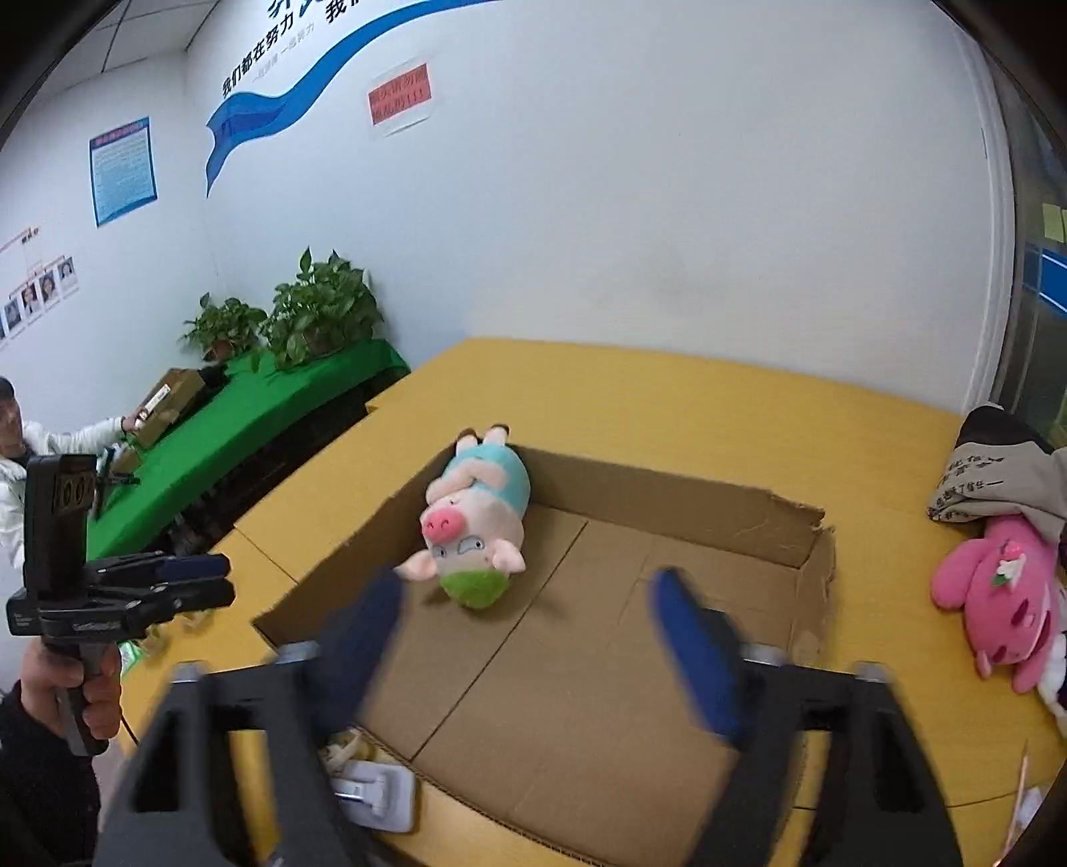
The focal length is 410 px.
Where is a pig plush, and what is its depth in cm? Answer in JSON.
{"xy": [472, 522], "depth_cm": 37.3}
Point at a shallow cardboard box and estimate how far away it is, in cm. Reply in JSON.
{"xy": [546, 705], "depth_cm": 30.3}
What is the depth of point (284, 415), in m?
1.019
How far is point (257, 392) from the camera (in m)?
1.124
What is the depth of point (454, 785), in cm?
25.0
